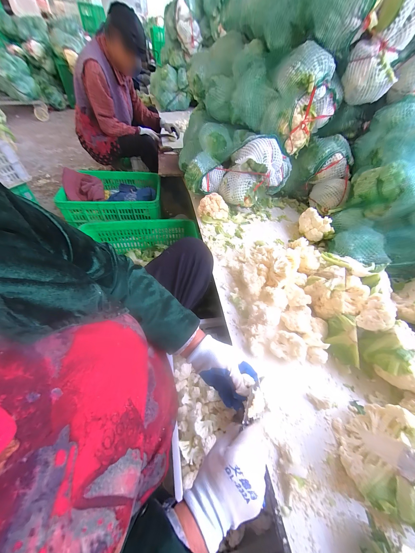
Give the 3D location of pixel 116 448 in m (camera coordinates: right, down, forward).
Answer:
(-0.101, 0.191, 0.211)

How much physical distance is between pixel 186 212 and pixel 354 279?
1.130m

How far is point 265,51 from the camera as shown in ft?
2.348

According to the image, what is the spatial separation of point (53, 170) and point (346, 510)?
2.562 meters

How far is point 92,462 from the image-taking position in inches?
7.48

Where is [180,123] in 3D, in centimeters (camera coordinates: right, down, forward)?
(-23.1, -130.6, 162.7)

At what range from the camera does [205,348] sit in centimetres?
35.9

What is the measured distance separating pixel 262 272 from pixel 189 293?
235mm

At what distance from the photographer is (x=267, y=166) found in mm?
720

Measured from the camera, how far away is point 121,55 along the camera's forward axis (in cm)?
107.8

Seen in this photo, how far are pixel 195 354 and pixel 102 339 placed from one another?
185 millimetres

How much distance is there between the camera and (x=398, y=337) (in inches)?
17.09

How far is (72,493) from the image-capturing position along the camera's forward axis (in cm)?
16.9

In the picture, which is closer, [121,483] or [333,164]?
[121,483]

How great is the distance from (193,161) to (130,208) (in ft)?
1.476

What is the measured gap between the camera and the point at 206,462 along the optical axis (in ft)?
0.969

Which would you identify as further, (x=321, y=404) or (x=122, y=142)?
(x=122, y=142)

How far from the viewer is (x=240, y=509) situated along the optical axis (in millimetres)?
261

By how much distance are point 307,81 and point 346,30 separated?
14.8 cm

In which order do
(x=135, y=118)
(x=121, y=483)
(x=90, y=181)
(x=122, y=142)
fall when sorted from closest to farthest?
(x=121, y=483)
(x=90, y=181)
(x=122, y=142)
(x=135, y=118)

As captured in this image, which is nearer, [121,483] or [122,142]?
[121,483]

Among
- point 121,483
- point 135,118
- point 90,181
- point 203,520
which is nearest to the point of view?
point 121,483

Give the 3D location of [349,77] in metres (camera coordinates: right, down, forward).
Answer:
(0.499, -0.700, 0.668)
